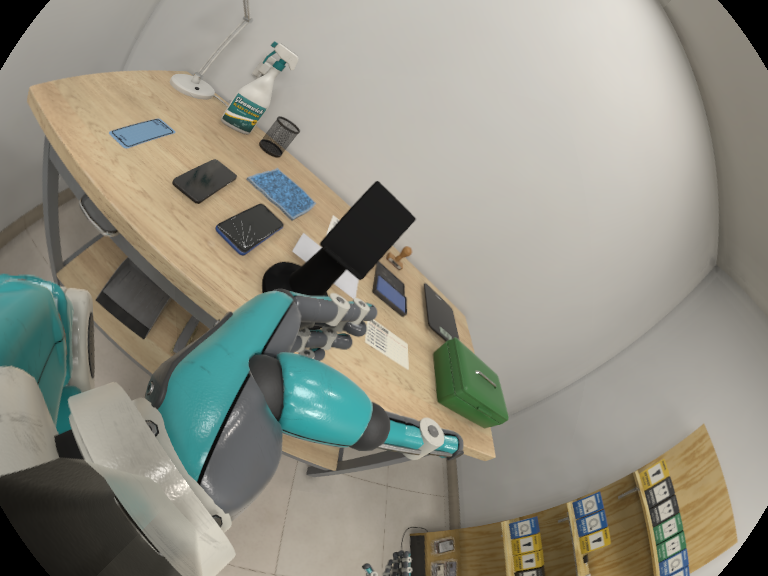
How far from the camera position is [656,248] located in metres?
0.82

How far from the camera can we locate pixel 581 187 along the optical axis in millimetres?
741

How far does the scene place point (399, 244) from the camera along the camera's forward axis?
93.8 centimetres

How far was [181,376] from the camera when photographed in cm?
3.8

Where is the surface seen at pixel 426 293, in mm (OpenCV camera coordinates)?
(137, 18, 849)

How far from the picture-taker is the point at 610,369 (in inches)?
49.14

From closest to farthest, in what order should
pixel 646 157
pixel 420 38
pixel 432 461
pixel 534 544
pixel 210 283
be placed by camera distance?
pixel 210 283 < pixel 420 38 < pixel 646 157 < pixel 534 544 < pixel 432 461

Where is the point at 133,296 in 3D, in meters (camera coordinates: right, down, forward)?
(-0.893, 0.030, 0.649)

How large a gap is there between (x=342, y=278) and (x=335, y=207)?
11.92 inches

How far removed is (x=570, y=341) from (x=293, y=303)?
1558 mm

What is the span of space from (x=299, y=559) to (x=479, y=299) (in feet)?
4.59

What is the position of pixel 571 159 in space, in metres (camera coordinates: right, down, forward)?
(0.654, -0.448, 0.690)

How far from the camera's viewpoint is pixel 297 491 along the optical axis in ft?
2.99

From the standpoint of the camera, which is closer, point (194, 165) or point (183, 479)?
point (183, 479)

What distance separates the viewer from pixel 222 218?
0.39 metres

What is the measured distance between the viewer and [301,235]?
1.796 ft

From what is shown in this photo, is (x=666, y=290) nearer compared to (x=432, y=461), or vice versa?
(x=666, y=290)

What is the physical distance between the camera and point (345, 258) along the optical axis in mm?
334

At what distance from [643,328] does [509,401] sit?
1.06m

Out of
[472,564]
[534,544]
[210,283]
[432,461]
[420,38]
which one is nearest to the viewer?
[210,283]

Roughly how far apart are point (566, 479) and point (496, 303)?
4.078 ft

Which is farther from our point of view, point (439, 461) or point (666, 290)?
point (439, 461)

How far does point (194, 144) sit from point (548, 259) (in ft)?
3.96
